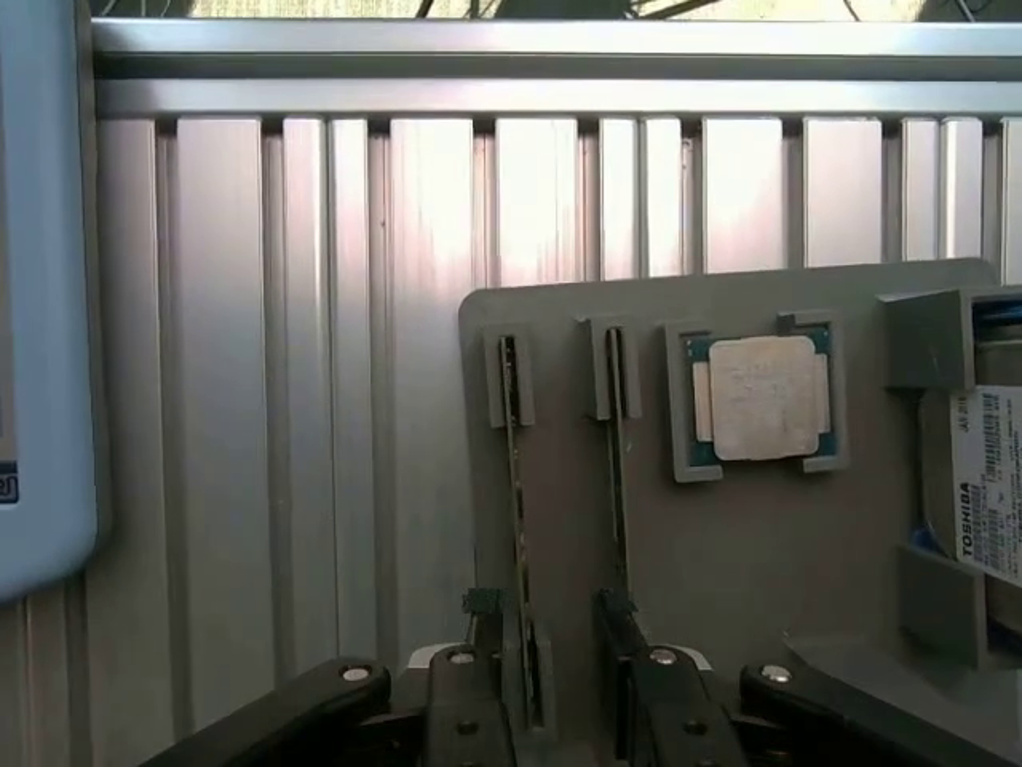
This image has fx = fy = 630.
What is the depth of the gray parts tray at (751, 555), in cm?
24.1
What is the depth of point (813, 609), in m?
0.239
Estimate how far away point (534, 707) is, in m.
0.219
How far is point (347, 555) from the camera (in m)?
0.240
